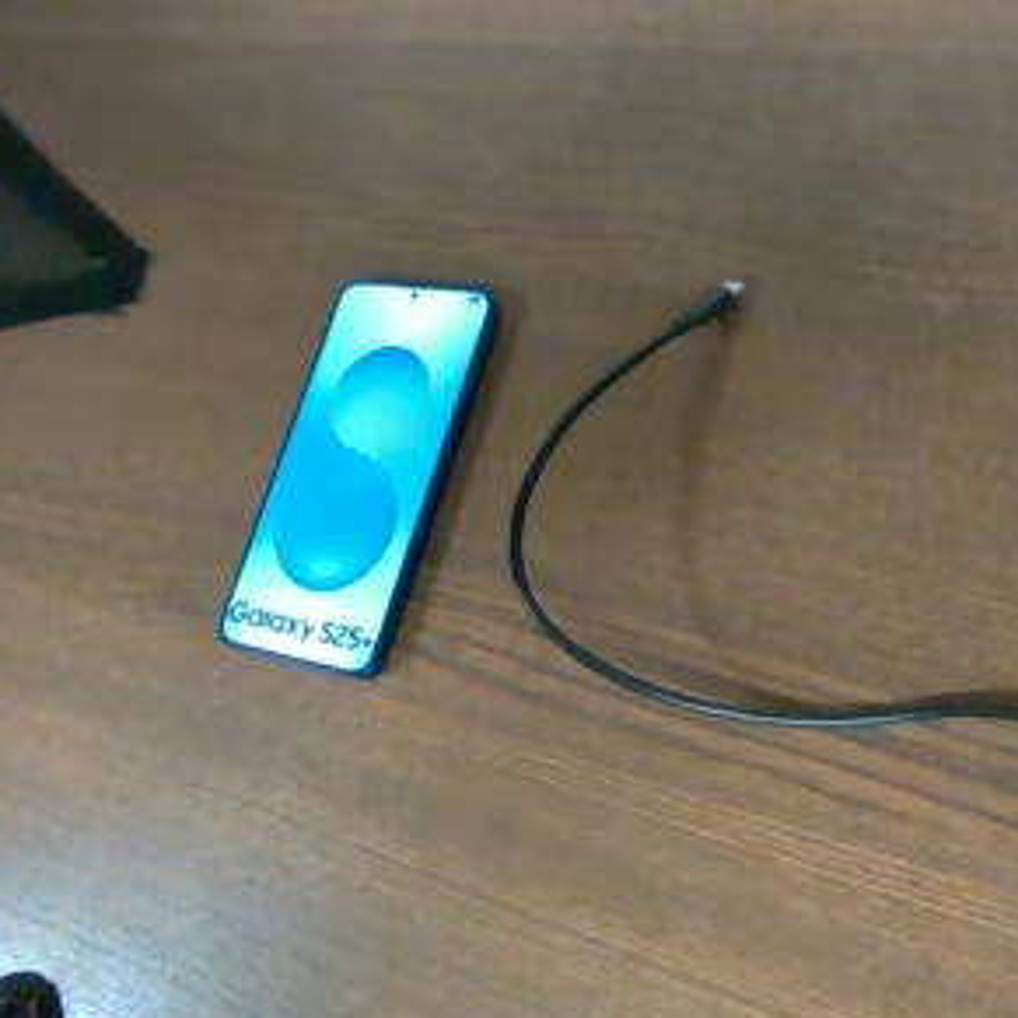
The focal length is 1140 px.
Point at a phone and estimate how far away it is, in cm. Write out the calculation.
Position in the image: (320, 596)
Opposite edges: (297, 658), (423, 287)
Size in the image = √((423 - 297)² + (658 - 287)²) = 392 px
Real size ≈ 15.7 cm
Depth = focal length · real size / size in the image = 1140 · 15.7 / 392 = 45.7 cm
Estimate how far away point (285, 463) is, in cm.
45.6
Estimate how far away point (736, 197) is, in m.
0.432
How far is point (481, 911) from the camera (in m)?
0.382
